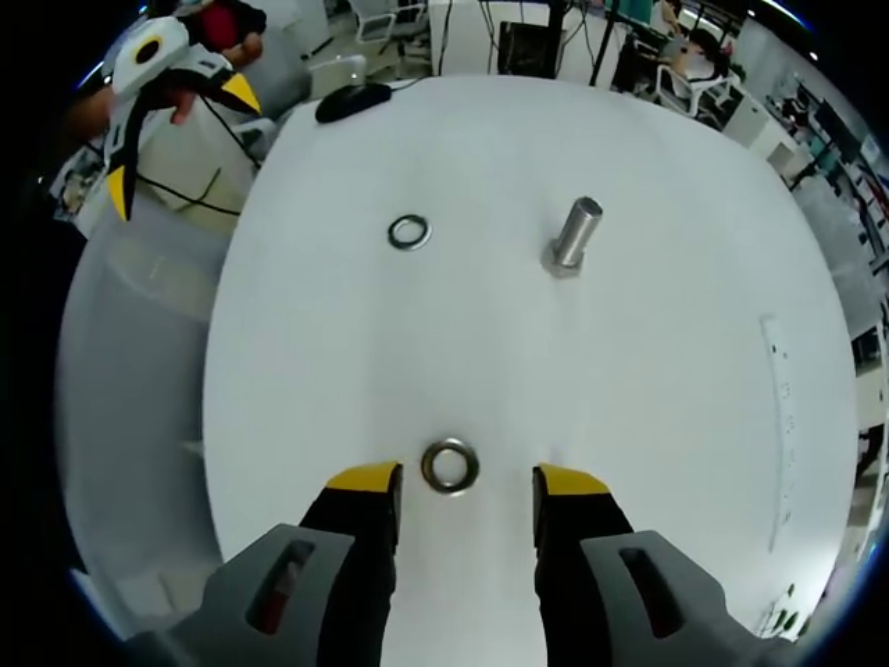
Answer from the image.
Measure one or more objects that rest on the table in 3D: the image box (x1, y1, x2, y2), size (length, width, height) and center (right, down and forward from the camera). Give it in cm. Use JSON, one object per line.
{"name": "metal hex bolt", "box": [542, 197, 603, 278], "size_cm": [2.9, 1.7, 6.7], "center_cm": [8.2, -5.9, 17.4]}

